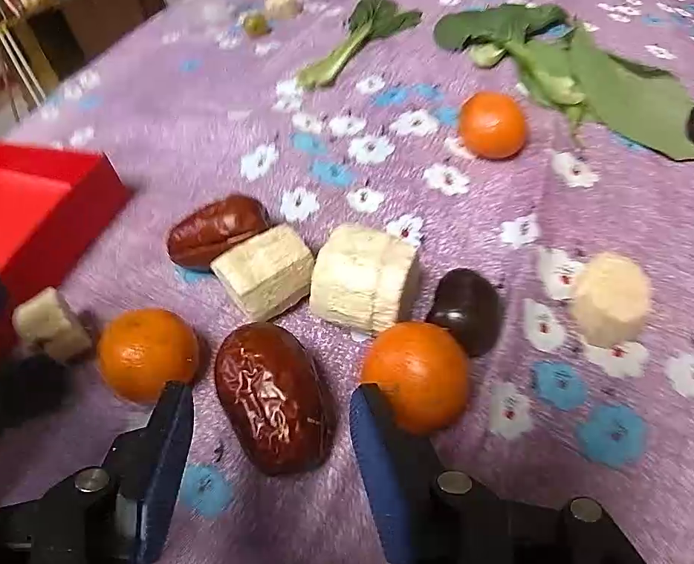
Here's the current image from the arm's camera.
> What is the direct line distance between pixel [102, 542] and the red date seen at [276, 407] in millimetres?
68 millimeters
> Using depth, how far is pixel [583, 408] from pixel [136, 131] in millimetres?
316 millimeters
> What is the Euclidean distance between pixel [43, 35] and pixel [618, 120] in millimetres?
2247 millimeters
